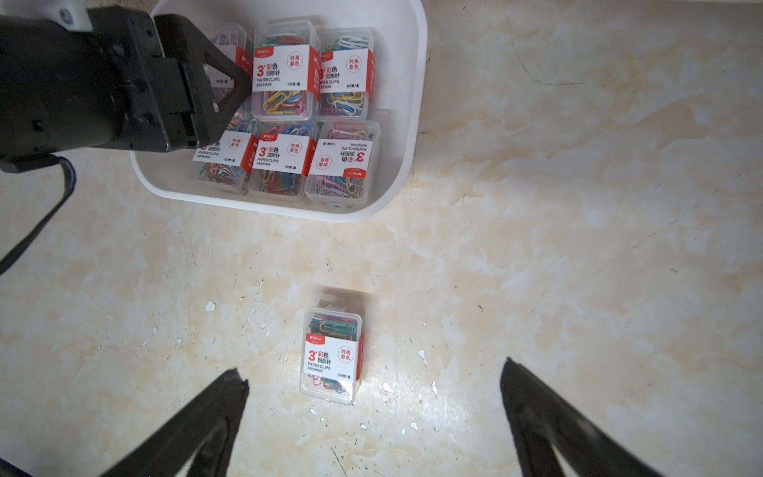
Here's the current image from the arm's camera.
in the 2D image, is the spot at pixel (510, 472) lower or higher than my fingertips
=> lower
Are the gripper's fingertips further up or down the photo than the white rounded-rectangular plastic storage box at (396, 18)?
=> down
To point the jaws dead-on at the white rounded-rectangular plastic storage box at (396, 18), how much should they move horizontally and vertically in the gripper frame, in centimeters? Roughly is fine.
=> 1 to the right and 13 up
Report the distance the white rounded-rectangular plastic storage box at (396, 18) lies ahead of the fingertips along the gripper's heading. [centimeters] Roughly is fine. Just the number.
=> 19
